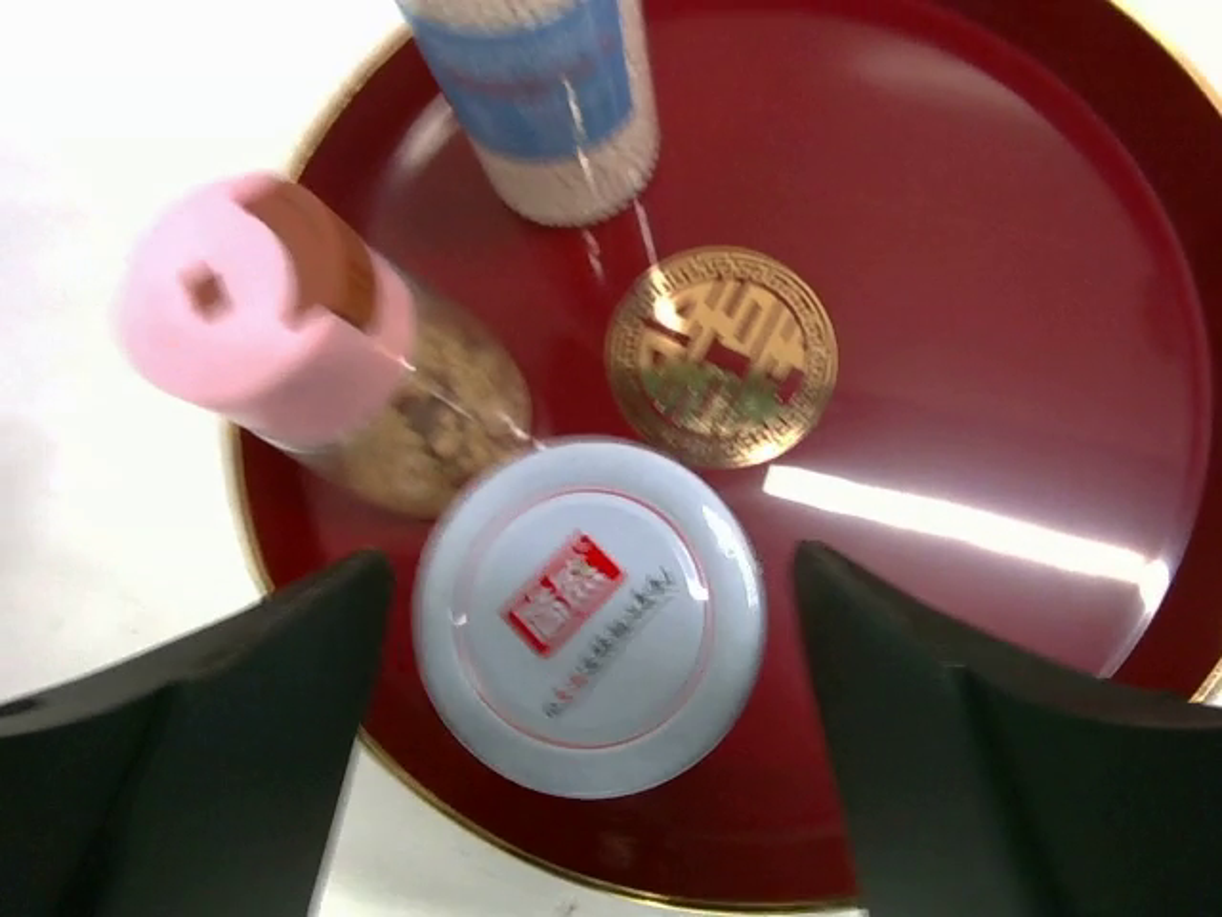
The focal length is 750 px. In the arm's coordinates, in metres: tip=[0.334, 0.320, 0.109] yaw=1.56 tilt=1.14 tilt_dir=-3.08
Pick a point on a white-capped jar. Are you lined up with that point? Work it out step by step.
White-capped jar: pixel (589, 612)
Going straight down, the gripper lands at: (589, 562)
Gap right in the image: about 0.003 m
Gap up in the image: about -0.011 m
Image right, in the arm's axes = (cos(yaw), sin(yaw)) = (cos(1.56), sin(1.56)) = (0.011, 1.000)
Image up, in the arm's axes = (-sin(yaw), cos(yaw)) = (-1.000, 0.011)
Move = gap right * image right + gap up * image up = 0.003 * (0.011, 1.000) + (-0.011) * (-1.000, 0.011) = (0.011, 0.003) m
New position = tip + move = (0.334, 0.320) + (0.011, 0.003) = (0.345, 0.323) m
Distance to move = sqrt(0.011^2 + 0.003^2) = 0.011 m
Lined up (within 0.02 m)? 0.011 < 0.02, so yes
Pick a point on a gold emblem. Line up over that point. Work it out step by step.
Gold emblem: pixel (722, 356)
Going straight down, the gripper lands at: (589, 562)
Gap right in the image: about 0.028 m
Gap up in the image: about 0.072 m
Image right, in the arm's axes = (cos(yaw), sin(yaw)) = (cos(1.56), sin(1.56)) = (0.011, 1.000)
Image up, in the arm's axes = (-sin(yaw), cos(yaw)) = (-1.000, 0.011)
Move = gap right * image right + gap up * image up = 0.028 * (0.011, 1.000) + 0.072 * (-1.000, 0.011) = (-0.072, 0.029) m
New position = tip + move = (0.334, 0.320) + (-0.072, 0.029) = (0.262, 0.349) m
Distance to move = sqrt((-0.072)^2 + 0.029^2) = 0.078 m
Lined up to begin with (within 0.02 m)? 0.078 >= 0.02, so no
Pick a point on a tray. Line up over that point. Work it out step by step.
Tray: pixel (955, 287)
Going straight down, the gripper lands at: (589, 562)
Gap right in the image: about 0.100 m
Gap up in the image: about 0.089 m
Image right, in the arm's axes = (cos(yaw), sin(yaw)) = (cos(1.56), sin(1.56)) = (0.011, 1.000)
Image up, in the arm's axes = (-sin(yaw), cos(yaw)) = (-1.000, 0.011)
Move = gap right * image right + gap up * image up = 0.100 * (0.011, 1.000) + 0.089 * (-1.000, 0.011) = (-0.088, 0.101) m
New position = tip + move = (0.334, 0.320) + (-0.088, 0.101) = (0.246, 0.421) m
Distance to move = sqrt((-0.088)^2 + 0.101^2) = 0.134 m
Lined up to begin with (within 0.02 m)? 0.134 >= 0.02, so no
